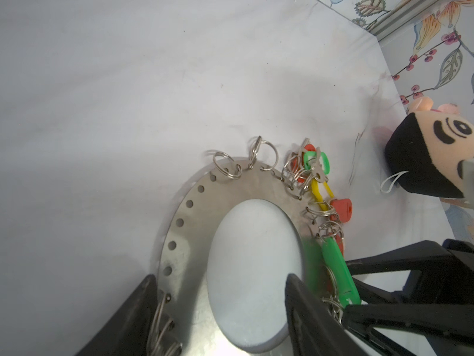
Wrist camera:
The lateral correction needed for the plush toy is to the right.
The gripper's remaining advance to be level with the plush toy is 0.175 m.
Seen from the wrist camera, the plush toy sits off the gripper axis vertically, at 0.012 m up.
